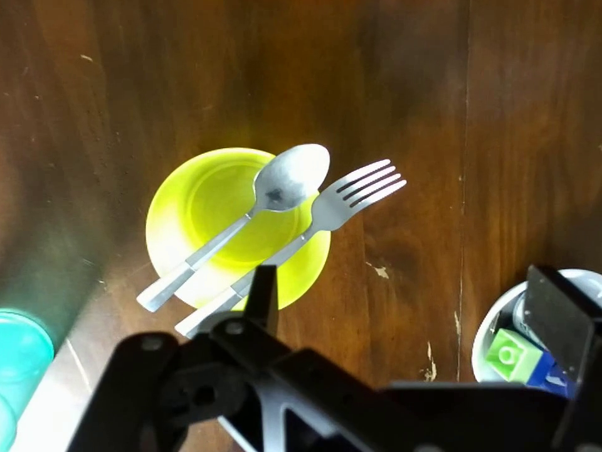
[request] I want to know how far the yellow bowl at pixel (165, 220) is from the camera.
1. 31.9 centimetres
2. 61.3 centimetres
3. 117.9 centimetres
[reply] 1
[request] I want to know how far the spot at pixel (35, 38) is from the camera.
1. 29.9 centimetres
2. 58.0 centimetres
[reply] 1
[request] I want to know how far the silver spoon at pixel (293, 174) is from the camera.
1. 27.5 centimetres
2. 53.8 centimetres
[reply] 1
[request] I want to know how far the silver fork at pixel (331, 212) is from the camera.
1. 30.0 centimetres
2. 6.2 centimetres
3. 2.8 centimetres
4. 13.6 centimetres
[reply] 1
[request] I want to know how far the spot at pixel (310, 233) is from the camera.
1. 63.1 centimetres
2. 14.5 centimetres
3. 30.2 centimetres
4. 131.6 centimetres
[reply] 3
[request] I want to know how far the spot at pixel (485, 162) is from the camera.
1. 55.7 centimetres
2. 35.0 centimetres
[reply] 2
